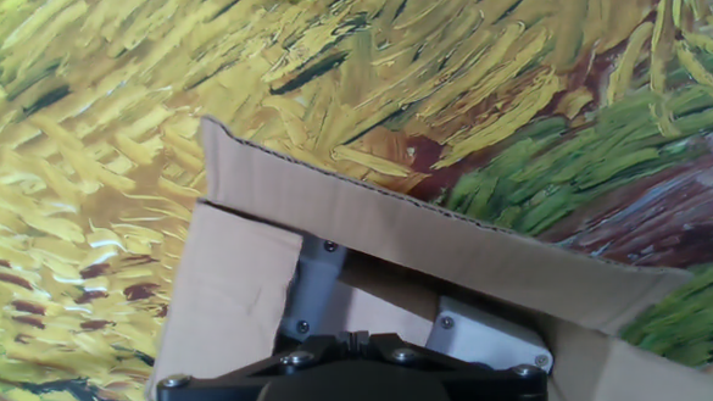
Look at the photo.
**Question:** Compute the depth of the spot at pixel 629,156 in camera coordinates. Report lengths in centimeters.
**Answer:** 38.6 centimeters

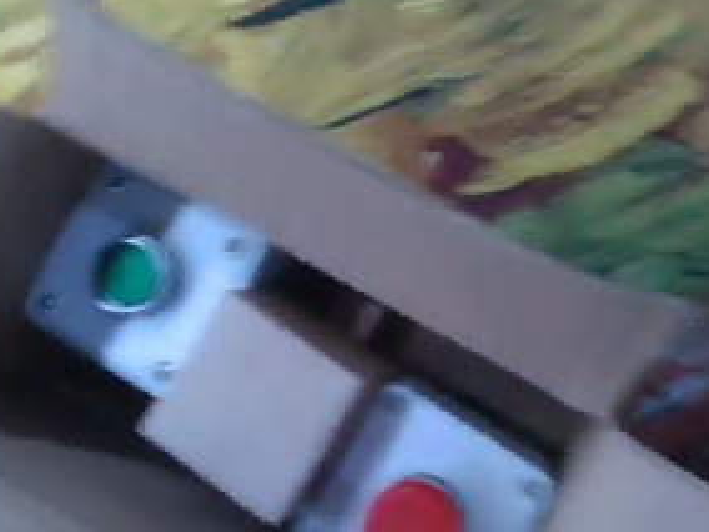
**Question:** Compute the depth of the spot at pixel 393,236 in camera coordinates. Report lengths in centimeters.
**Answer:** 32.1 centimeters

